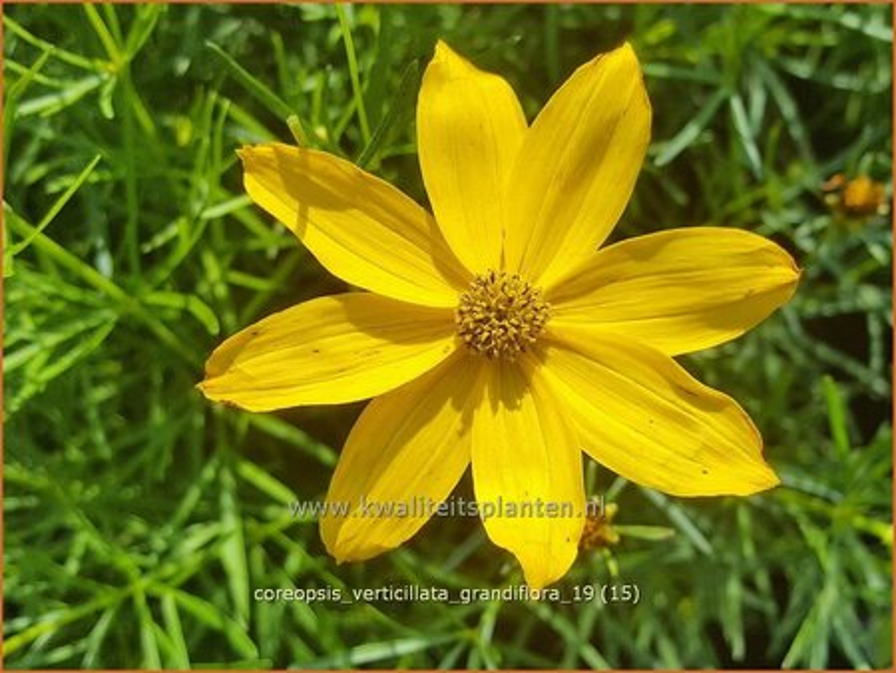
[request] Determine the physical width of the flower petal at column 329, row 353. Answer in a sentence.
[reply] The breadth of the flower petal at column 329, row 353 is about 9mm.
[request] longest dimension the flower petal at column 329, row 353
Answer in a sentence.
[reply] End to end, the flower petal at column 329, row 353 spans about 22mm.
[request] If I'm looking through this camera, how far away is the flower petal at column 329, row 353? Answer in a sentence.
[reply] The flower petal at column 329, row 353 sits 137mm from the camera.
